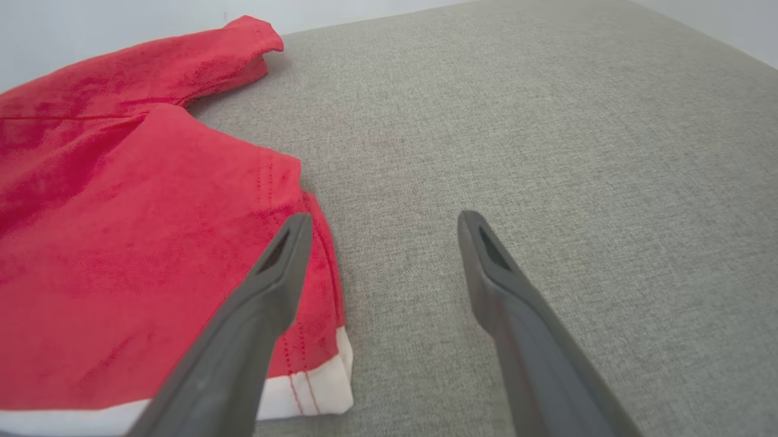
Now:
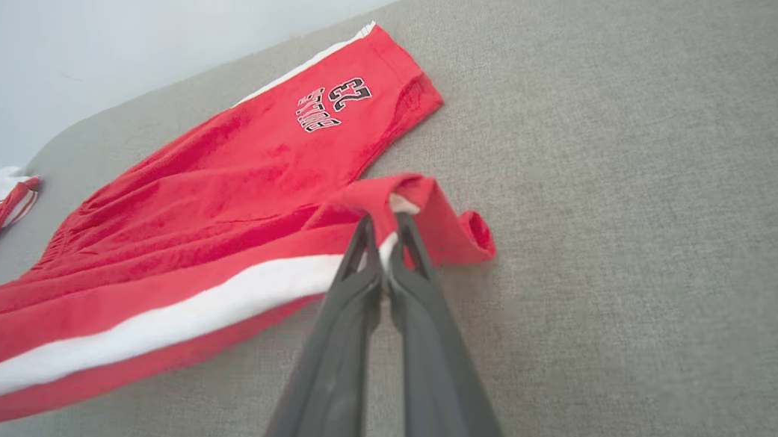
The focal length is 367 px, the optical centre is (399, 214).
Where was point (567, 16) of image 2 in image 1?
[428, 36]
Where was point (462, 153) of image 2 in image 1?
[325, 120]
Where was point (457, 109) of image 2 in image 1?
[325, 90]
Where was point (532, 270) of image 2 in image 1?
[392, 209]
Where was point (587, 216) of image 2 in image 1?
[446, 161]
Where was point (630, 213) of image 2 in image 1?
[485, 157]
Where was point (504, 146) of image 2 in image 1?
[368, 114]
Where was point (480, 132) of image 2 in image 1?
[346, 105]
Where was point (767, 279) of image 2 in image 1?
[612, 198]
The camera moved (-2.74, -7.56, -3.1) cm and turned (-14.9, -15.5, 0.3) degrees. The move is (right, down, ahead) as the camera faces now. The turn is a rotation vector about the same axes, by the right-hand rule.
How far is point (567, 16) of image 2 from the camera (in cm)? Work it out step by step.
In image 1: (428, 36)
Lens distortion: small
With the camera's turn undone = (428, 36) rotated by (14.9, 15.5, -0.3) degrees = (548, -122)
Parallax in y = -122 − 16 = -138 px
Pixels from centre = -122 − 214 = -336 px
Depth = (focal length × move down − pixels from centre × move ahead) / parallax = (367 × (-7.56) − (-336) × (-3.1)) / (-138) = (-2774.52 − 1041.6) / (-138) = -3816.12 / (-138) = 27.7 cm
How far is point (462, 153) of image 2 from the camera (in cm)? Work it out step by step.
In image 1: (325, 120)
Lens distortion: small
With the camera's turn undone = (325, 120) rotated by (14.9, 15.5, -0.3) degrees = (423, 11)
Parallax in y = 11 − 153 = -142 px
Pixels from centre = 11 − 214 = -203 px
Depth = (focal length × move down − pixels from centre × move ahead) / parallax = (367 × (-7.56) − (-203) × (-3.1)) / (-142) = (-2774.52 − 629.3) / (-142) = -3403.82 / (-142) = 24.0 cm
